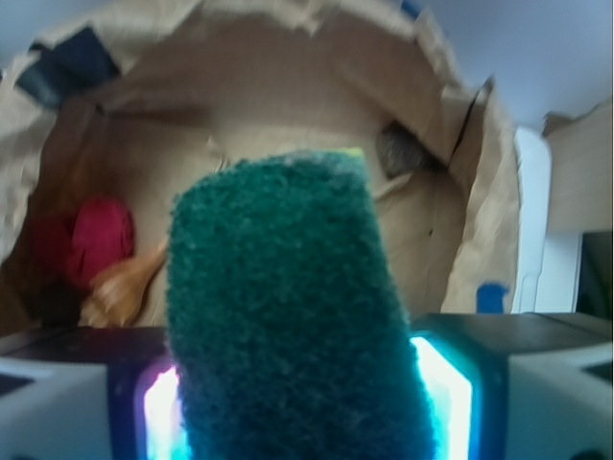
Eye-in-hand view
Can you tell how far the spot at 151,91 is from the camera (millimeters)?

207

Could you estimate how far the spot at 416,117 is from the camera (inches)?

6.2

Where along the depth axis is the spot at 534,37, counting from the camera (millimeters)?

225

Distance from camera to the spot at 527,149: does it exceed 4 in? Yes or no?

yes

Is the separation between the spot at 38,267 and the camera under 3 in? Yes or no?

no

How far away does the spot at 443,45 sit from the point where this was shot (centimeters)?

10.4

